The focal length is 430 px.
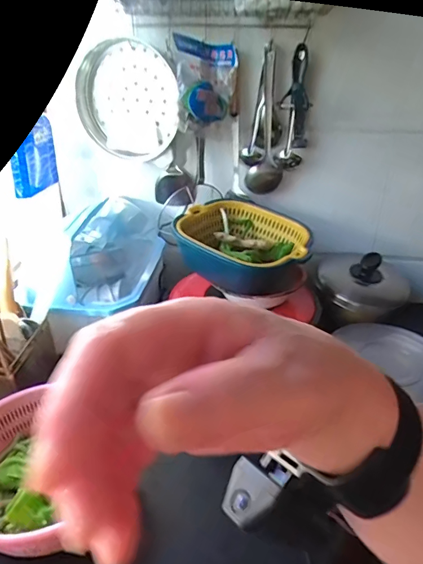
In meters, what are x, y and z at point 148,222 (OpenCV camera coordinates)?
(-0.148, -0.139, 0.997)

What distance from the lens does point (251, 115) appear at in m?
0.86

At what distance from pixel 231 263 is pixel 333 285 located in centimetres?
30.6

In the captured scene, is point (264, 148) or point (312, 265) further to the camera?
point (312, 265)

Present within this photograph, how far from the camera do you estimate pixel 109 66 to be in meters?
0.87

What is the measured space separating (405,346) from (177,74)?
69.8cm

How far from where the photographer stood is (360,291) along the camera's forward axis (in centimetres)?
94.0

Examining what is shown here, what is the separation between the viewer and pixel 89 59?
84.2 centimetres

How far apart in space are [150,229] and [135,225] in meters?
0.04

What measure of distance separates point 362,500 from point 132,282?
69.0 centimetres

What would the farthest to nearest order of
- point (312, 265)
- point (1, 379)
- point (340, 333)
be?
point (312, 265)
point (340, 333)
point (1, 379)

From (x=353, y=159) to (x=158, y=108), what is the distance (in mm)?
489

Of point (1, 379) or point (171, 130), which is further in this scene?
point (171, 130)

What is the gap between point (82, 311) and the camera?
31.31 inches

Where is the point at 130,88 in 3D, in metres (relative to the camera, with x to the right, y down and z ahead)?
(-0.168, -0.401, 0.886)

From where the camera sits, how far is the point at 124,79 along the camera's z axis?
879 millimetres

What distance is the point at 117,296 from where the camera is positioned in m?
0.86

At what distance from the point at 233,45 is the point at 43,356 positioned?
0.68 metres

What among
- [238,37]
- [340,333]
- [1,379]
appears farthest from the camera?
[340,333]

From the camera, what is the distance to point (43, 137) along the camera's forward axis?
881 millimetres

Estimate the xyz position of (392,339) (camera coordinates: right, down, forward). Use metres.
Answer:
(0.376, 0.119, 0.887)

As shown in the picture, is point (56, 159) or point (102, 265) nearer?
point (102, 265)

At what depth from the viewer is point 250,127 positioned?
2.860ft
